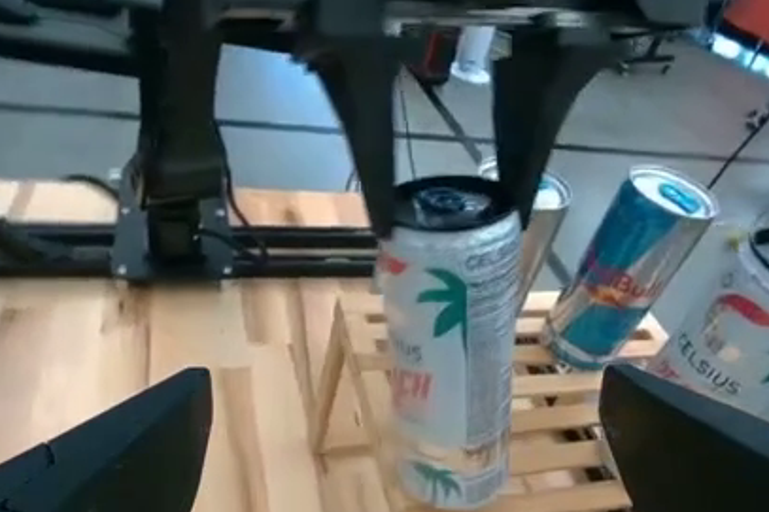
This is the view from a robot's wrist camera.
object length the can at (660, 212) = 13.9cm.
the can at (660, 212) depth value = 33.8cm.
the can at (660, 212) width estimate = 4.9cm.
